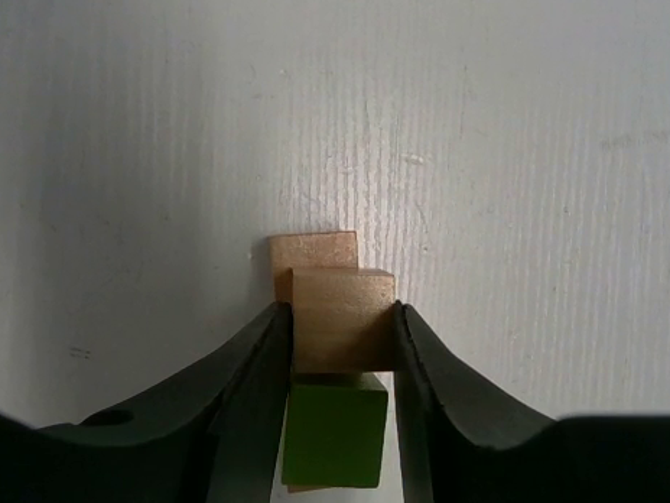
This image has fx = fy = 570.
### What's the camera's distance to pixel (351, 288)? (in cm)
13.7cm

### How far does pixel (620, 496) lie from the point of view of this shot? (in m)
0.031m

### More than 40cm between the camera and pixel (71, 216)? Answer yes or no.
no

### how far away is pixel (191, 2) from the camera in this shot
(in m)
0.179m

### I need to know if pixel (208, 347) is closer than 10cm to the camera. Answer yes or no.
no

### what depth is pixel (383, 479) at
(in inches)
7.5in

